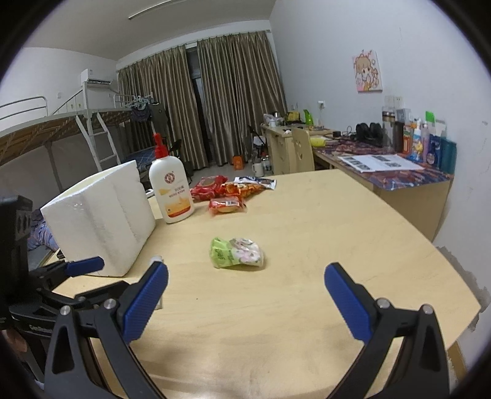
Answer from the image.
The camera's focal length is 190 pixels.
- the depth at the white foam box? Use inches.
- ~8 inches
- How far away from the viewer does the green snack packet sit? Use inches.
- ~10 inches
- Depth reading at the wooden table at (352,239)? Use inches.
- ~11 inches
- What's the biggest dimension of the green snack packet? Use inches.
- ~3 inches
